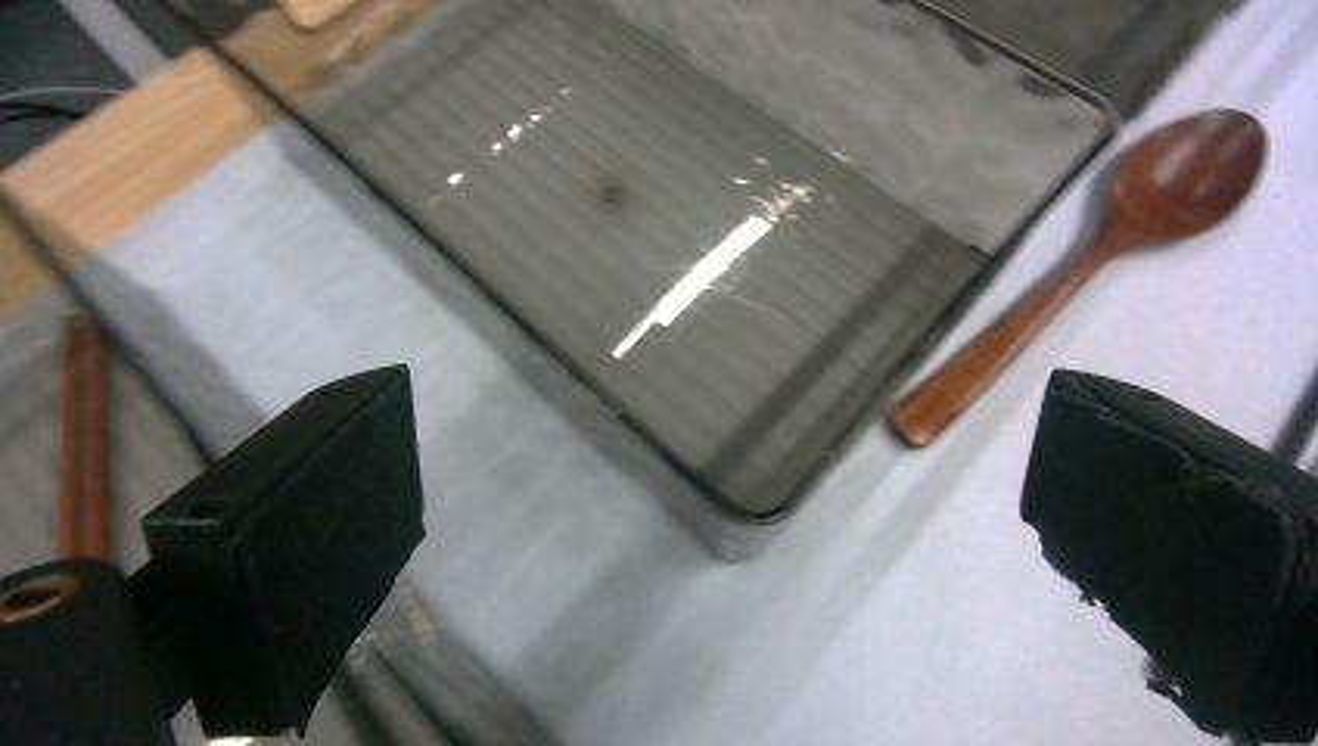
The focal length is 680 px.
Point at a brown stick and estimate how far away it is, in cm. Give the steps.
Position in the image: (79, 433)
Edge pixels: (60, 436), (110, 436)
Size in pixels = 110 - 60 = 50 px
Actual size ≈ 1.7 cm
Distance = focal length × actual size / size in pixels = 680 × 1.7 / 50 = 23.1 cm
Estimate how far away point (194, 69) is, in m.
0.33
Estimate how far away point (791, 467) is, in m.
0.22
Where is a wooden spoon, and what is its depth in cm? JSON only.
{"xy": [1086, 265], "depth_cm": 23.7}
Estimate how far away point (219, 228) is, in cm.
26.8
